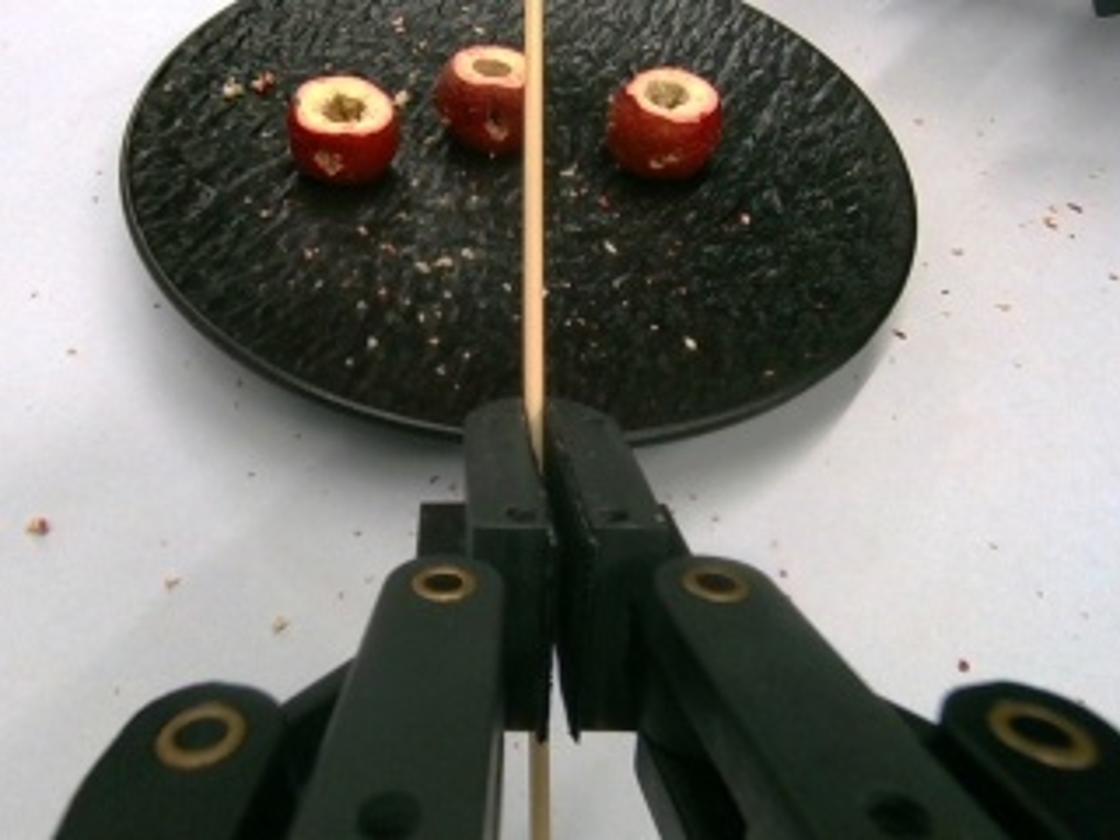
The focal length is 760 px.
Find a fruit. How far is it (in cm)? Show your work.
Pixel: (344, 113)
Edge pixels: (288, 131), (397, 131)
Span in the image = 397 - 288 = 109 px
Real span ~ 2.8 cm
Distance = focal length * real span / span in the image = 760 * 2.8 / 109 = 19.5 cm
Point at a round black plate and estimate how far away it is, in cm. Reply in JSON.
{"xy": [726, 274], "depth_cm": 19.2}
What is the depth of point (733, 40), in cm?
24.3
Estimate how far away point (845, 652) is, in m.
0.150
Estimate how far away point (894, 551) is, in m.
0.163
